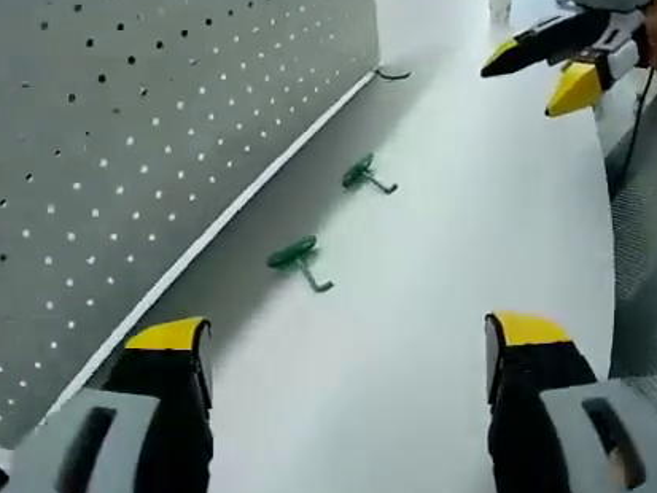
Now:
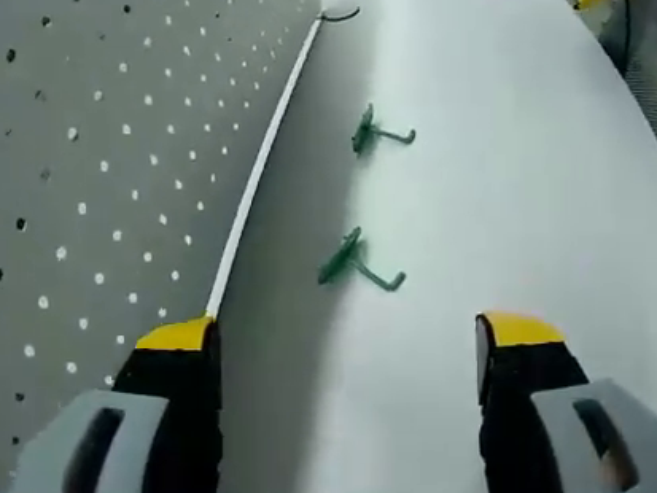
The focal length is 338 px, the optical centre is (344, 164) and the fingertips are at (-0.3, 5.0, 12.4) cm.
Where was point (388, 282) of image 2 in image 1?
[318, 285]
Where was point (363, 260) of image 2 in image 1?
[309, 263]
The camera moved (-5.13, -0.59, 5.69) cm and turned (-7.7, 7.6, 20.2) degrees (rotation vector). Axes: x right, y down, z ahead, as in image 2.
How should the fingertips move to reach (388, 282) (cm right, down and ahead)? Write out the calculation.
Same point in image 1: (318, 285)
Lens distortion: small
Corrected for the turn = (318, 285) rotated by (7.7, -7.6, -20.2) degrees = (310, 247)
Disparity in x = 310 - 388 = -78 px
Pixels from centre = 310 - 344 = -34 px
Depth = (focal length * move right - pixels from centre * move ahead) / disparity = (338 * (-5.13) - (-34) * 5.69) / (-78) = (-1733.94 - (-193.46)) / (-78) = -1540.48 / (-78) = 19.7 cm
Right of the camera ≈ 2.7 cm
Down from the camera ≈ 7.3 cm
From the fingertips = (right, down, depth) - fingertips = (2.7, 7.3, 19.7) - (-0.3, 5.0, 12.4) = (3.0, 2.3, 7.3) cm
Between the fingers? no
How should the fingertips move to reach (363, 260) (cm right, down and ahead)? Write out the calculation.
Same point in image 1: (309, 263)
Lens distortion: small
Corrected for the turn = (309, 263) rotated by (7.7, -7.6, -20.2) degrees = (294, 231)
Disparity in x = 294 - 363 = -69 px
Pixels from centre = 294 - 344 = -50 px
Depth = (focal length * move right - pixels from centre * move ahead) / disparity = (338 * (-5.13) - (-50) * 5.69) / (-69) = (-1733.94 - (-284.5)) / (-69) = -1449.44 / (-69) = 21.0 cm
Right of the camera ≈ 1.2 cm
Down from the camera ≈ 6.2 cm
From the fingertips = (right, down, depth) - fingertips = (1.2, 6.2, 21.0) - (-0.3, 5.0, 12.4) = (1.5, 1.2, 8.6) cm
Between the fingers? no
